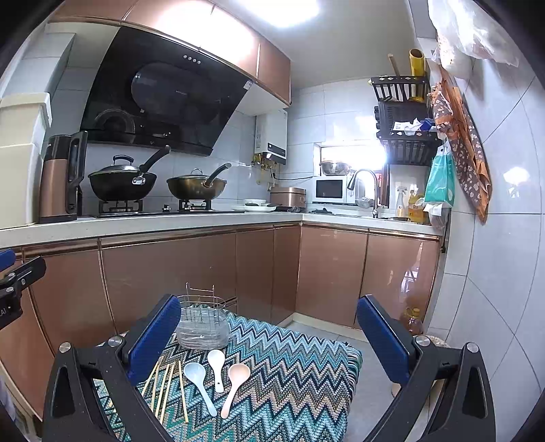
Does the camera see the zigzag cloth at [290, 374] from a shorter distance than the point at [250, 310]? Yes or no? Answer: yes
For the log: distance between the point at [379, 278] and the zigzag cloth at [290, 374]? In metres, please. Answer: 0.912 m
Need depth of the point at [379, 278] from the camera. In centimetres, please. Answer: 109.8 cm
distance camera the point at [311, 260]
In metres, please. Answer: 1.357 m
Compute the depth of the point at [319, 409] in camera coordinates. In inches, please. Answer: 11.6 in
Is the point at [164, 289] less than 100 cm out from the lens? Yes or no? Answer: yes
